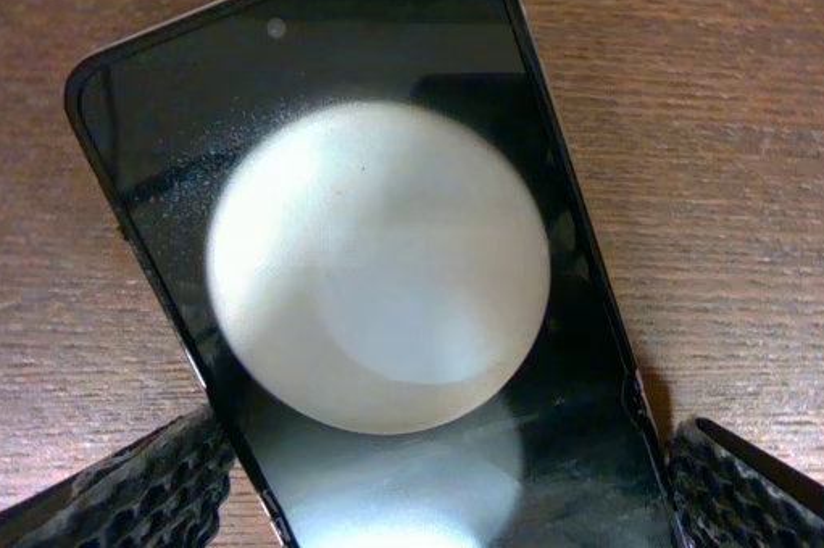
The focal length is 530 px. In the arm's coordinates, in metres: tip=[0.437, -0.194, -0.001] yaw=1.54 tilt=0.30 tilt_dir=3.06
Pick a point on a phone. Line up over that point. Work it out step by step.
Phone: at (531, 473)
Spot straight below the gripper: (456, 443)
Gap right in the picture ≈ 0.014 m
Gap up in the picture ≈ -0.005 m
Picture right, in the arm's axes = (cos(yaw), sin(yaw)) = (cos(1.54), sin(1.54)) = (0.031, 1.000)
Picture up, in the arm's axes = (-sin(yaw), cos(yaw)) = (-1.000, 0.031)
Move = gap right · picture right + gap up · picture up = 0.014 · (0.031, 1.000) + (-0.005) · (-1.000, 0.031) = (0.005, 0.014) m
New position = tip + move = (0.437, -0.194) + (0.005, 0.014) = (0.442, -0.180) m
Distance to move = √(0.005² + 0.014²) = 0.015 m
Lined up already (within 0.02 m)? 0.015 < 0.02, so yes
